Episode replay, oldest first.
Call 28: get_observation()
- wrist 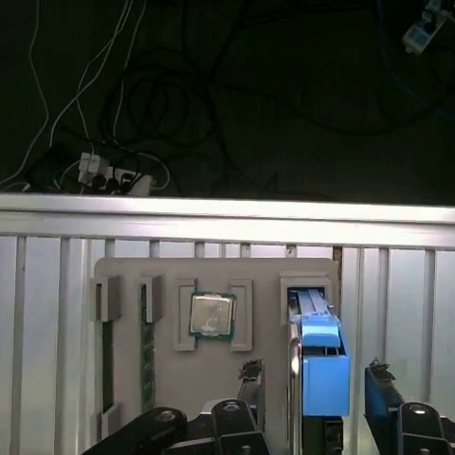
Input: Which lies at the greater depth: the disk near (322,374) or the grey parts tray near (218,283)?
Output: grey parts tray
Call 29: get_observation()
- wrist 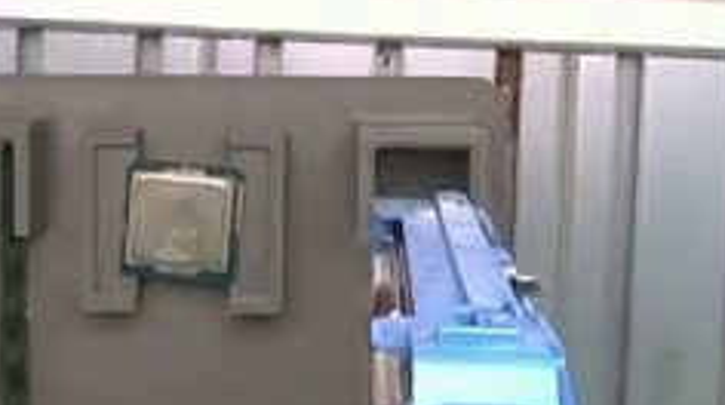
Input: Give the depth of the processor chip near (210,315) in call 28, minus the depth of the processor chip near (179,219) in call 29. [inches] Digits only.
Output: -3.1
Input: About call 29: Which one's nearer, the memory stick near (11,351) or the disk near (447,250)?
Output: disk
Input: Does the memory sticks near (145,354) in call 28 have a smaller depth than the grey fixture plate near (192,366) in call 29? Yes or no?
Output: yes
